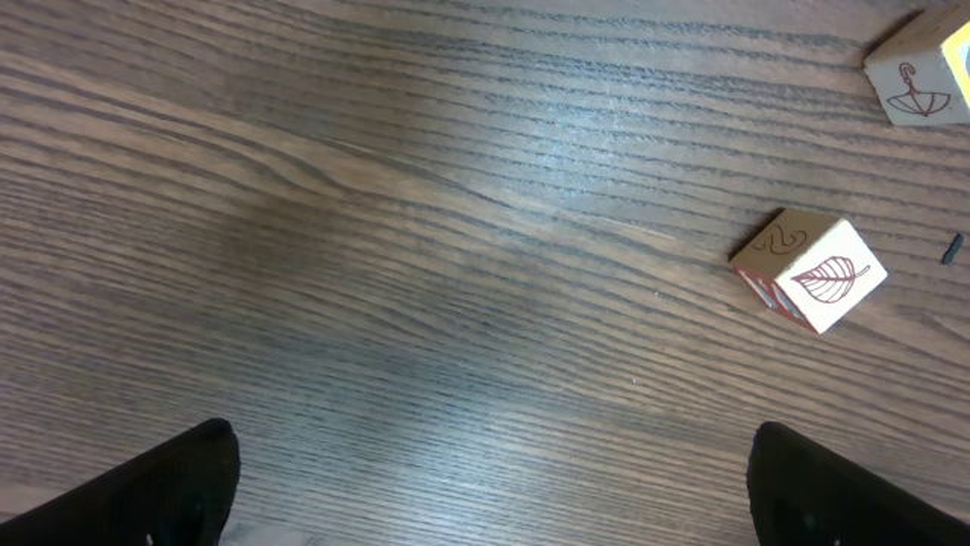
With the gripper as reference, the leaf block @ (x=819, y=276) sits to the right.
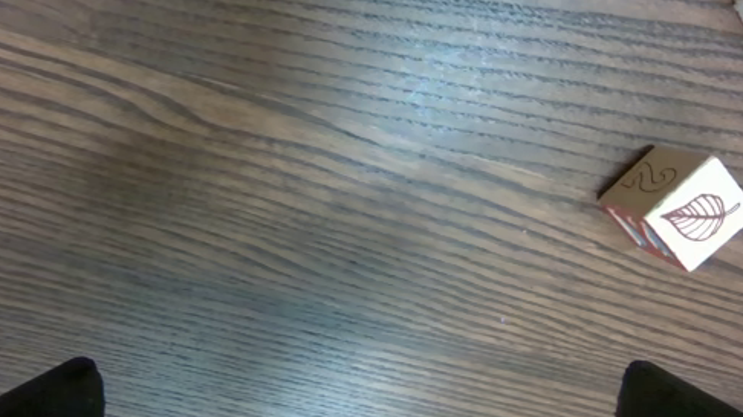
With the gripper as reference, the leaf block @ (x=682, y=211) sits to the right.
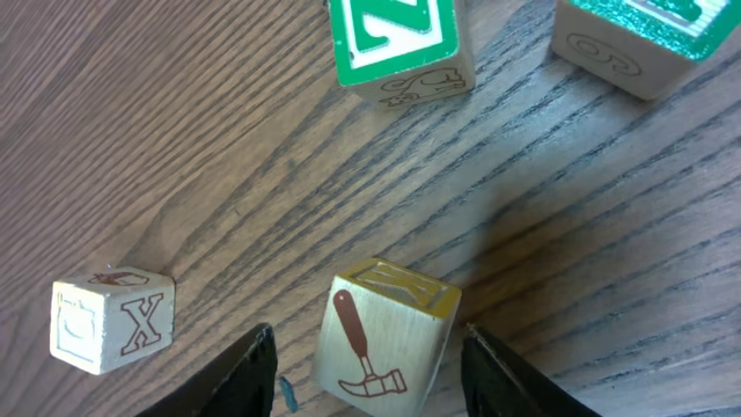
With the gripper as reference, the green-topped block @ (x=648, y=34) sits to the right.
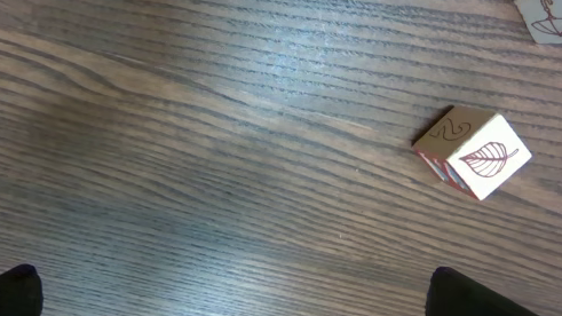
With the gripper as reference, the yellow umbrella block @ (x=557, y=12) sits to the right.
